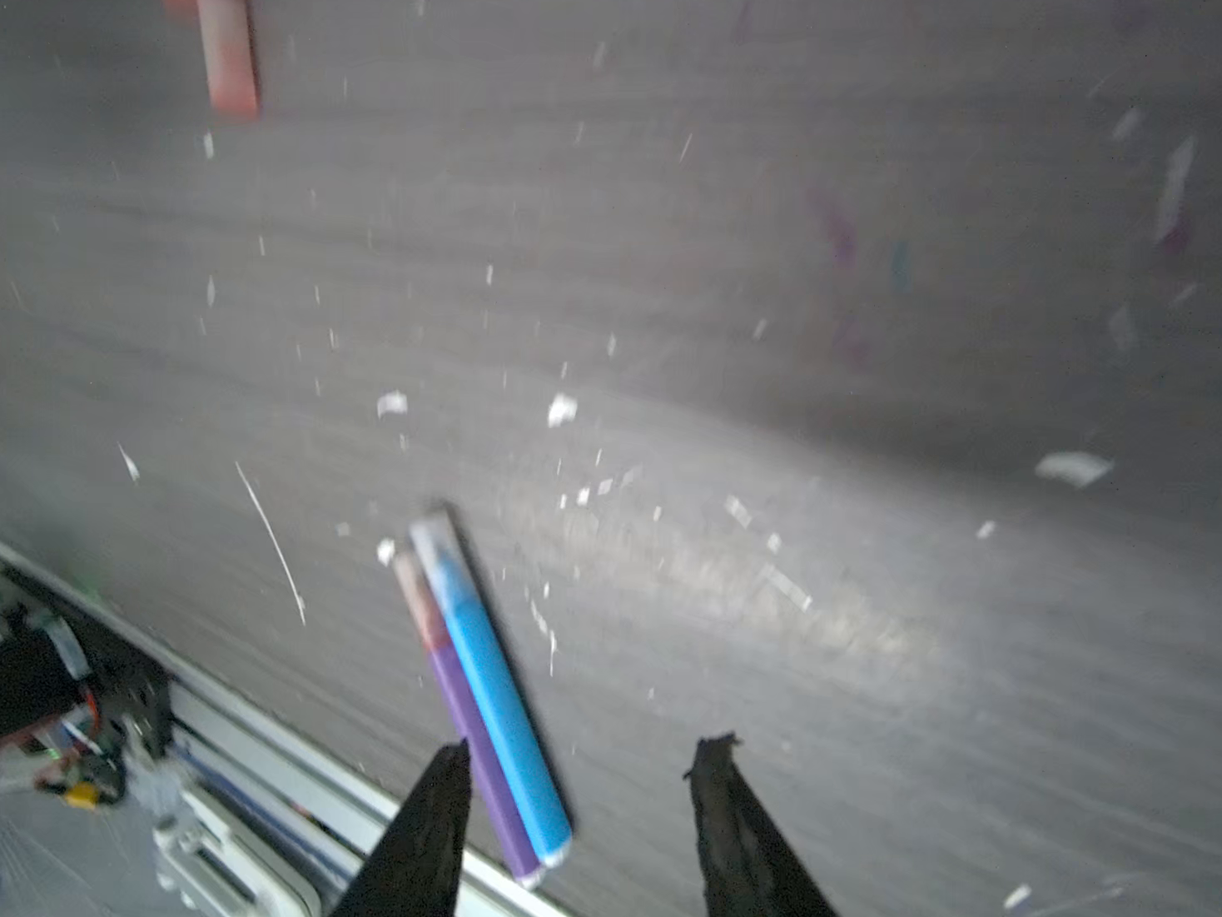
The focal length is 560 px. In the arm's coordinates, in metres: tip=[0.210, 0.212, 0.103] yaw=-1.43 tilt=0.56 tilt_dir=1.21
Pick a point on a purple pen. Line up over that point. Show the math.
Purple pen: pixel (528, 869)
Spot straight below the gripper: (722, 566)
Offset right in the picture ≈ -0.065 m
Offset up in the picture ≈ -0.124 m
Picture right, in the arm's axes = (cos(yaw), sin(yaw)) = (cos(-1.43), sin(-1.43)) = (0.140, -0.990)
Picture up, in the arm's axes = (-sin(yaw), cos(yaw)) = (0.990, 0.140)
Move = offset right × picture right + offset up × picture up = -0.065 × (0.140, -0.990) + (-0.124) × (0.990, 0.140) = (-0.132, 0.047) m
Goal = tip + move = (0.210, 0.212) + (-0.132, 0.047) = (0.078, 0.259) m
Length of the move = √((-0.132)² + 0.047²) = 0.140 m
Lined up before the move (within 0.02 m)? 0.140 ≥ 0.02, so no
